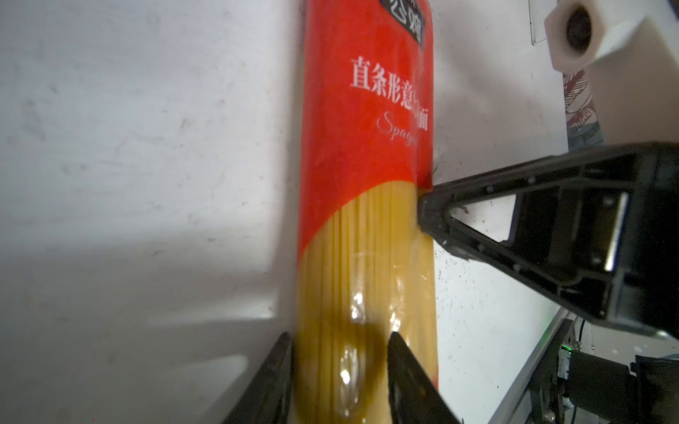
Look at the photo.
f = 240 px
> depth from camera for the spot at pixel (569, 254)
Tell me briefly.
Approximately 0.099 m.
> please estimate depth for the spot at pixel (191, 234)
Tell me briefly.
About 0.077 m from the camera.
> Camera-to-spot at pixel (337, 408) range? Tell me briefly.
Close to 0.081 m.
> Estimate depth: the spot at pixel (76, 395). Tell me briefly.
Approximately 0.062 m.
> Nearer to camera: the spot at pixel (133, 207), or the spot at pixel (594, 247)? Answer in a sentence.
The nearer one is the spot at pixel (133, 207).
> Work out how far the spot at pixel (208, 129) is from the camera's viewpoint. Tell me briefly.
Looks like 0.081 m.
